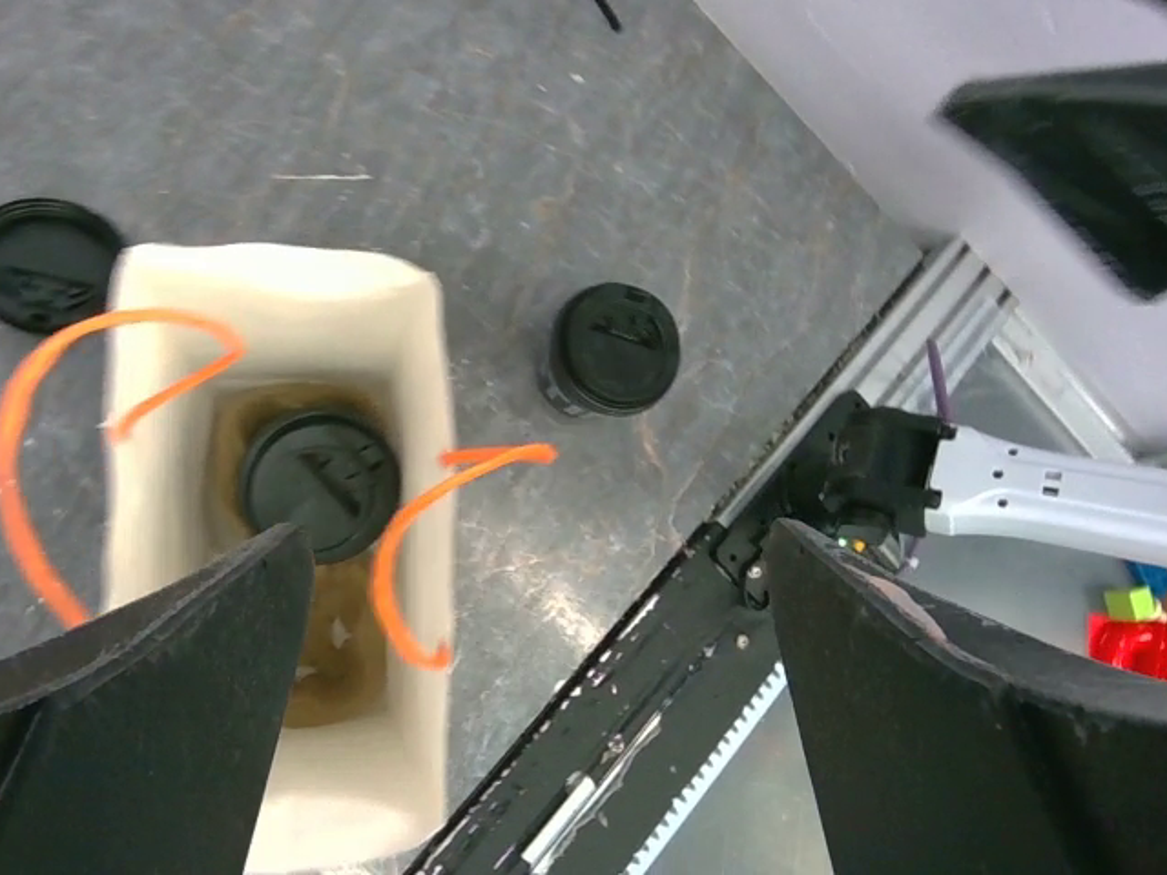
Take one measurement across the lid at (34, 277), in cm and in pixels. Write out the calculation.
True size: about 8.7 cm
Opposite edges: (19, 326), (58, 201)
Size in pixels = sqrt((58 - 19)^2 + (326 - 201)^2) = 131 px
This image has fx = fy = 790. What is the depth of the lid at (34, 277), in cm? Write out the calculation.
Depth = focal length * true size / size in pixels = 790 * 8.7 / 131 = 52.5 cm
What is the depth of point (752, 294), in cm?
67.2
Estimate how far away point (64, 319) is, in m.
0.502
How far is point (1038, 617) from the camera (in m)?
0.698
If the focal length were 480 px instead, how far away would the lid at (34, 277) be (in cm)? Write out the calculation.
Depth = focal length * true size / size in pixels = 480 * 8.7 / 131 = 31.9 cm
